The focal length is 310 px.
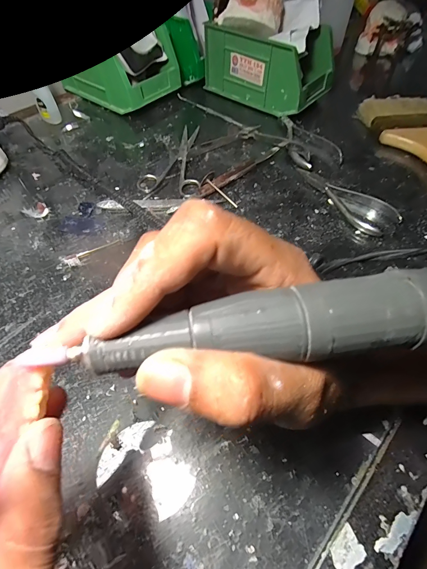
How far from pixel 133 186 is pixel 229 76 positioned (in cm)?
25.2

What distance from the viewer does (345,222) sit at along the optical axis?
324 millimetres

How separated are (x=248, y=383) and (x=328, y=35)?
0.523 meters

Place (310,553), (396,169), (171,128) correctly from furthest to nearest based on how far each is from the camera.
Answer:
(171,128) → (396,169) → (310,553)

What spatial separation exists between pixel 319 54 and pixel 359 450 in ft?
1.646

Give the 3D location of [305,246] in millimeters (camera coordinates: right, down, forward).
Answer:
(91, -38, 307)

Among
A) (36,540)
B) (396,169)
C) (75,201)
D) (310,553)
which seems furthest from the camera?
(396,169)

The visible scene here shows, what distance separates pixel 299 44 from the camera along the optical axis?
39.9 cm

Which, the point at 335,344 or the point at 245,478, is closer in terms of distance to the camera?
the point at 335,344

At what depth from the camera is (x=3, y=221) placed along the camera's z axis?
1.062 ft

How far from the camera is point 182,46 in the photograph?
1.526ft

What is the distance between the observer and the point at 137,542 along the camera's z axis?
17.5cm

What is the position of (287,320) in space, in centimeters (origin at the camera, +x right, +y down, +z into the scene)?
(2.4, 1.1, 10.1)

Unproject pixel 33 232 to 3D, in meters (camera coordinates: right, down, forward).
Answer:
(-0.180, -0.052, 0.314)

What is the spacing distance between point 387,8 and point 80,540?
815 mm

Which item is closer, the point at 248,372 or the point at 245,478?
the point at 248,372

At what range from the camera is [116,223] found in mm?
323

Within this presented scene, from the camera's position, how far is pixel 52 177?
369 mm

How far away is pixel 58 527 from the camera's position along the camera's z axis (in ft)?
0.302

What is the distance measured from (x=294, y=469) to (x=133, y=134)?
421 mm

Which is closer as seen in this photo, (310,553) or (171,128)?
(310,553)

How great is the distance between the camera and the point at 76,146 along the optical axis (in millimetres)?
409

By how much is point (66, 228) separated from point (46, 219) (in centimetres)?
2.6
